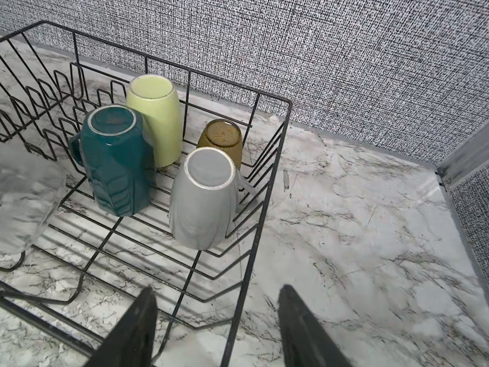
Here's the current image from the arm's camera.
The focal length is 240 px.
Q1. If you counted objects on each side of the photo's vertical midline, which side's count, left or right, would leave out the pale green cup? Format: JSON
A1. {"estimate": "right"}

Q2. If a curtain were drawn across the photo starting from the left edge, would the pale green cup be hidden before the centre is? Format: JSON
A2. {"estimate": "yes"}

